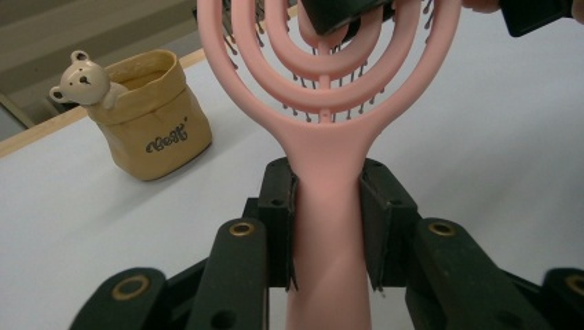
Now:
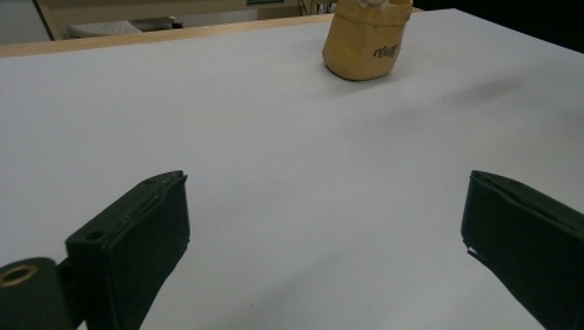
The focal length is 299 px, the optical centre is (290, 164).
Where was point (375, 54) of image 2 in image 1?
[149, 150]
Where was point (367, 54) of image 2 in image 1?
[137, 154]
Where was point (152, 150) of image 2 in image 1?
out of view
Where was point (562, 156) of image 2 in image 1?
hidden
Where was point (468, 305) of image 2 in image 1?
out of view
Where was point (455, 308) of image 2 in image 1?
out of view
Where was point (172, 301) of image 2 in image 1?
out of view
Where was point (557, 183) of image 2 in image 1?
out of view
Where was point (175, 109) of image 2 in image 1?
out of view
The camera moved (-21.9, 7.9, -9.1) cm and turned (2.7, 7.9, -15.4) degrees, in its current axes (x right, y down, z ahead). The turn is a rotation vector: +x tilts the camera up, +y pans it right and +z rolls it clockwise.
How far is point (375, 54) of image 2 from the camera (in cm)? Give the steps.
Match in image 1: (149, 150)
Lens distortion: small
With the camera's turn undone = (149, 150) rotated by (-2.7, -7.9, 15.4) degrees = (104, 118)
Parallax in x = 104 - 375 = -271 px
Pixels from centre = 104 - 290 = -186 px
Depth = (focal length * move right - pixels from centre * move ahead) / parallax = (299 * (-21.9) - (-186) * (-9.1)) / (-271) = (-6548.1 - 1692.6) / (-271) = -8240.7 / (-271) = 30.4 cm
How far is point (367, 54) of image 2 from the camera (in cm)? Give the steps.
Match in image 1: (137, 154)
Lens distortion: small
With the camera's turn undone = (137, 154) rotated by (-2.7, -7.9, 15.4) degrees = (89, 118)
Parallax in x = 89 - 367 = -278 px
Pixels from centre = 89 - 290 = -201 px
Depth = (focal length * move right - pixels from centre * move ahead) / parallax = (299 * (-21.9) - (-201) * (-9.1)) / (-278) = (-6548.1 - 1829.1) / (-278) = -8377.2 / (-278) = 30.1 cm
